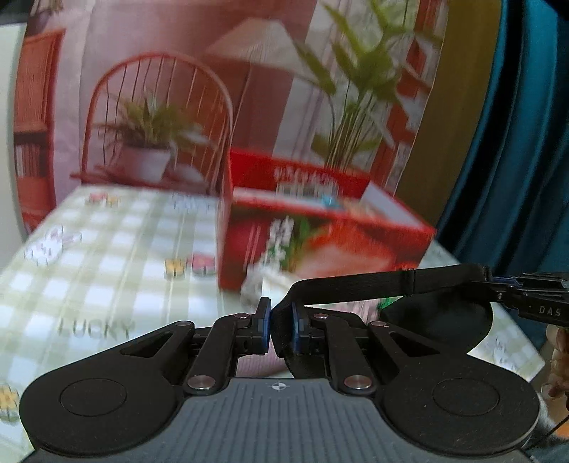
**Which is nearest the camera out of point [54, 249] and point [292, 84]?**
point [54, 249]

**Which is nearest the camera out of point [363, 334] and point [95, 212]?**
point [363, 334]

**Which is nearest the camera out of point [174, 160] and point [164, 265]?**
point [164, 265]

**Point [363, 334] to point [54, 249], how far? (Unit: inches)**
16.8 inches

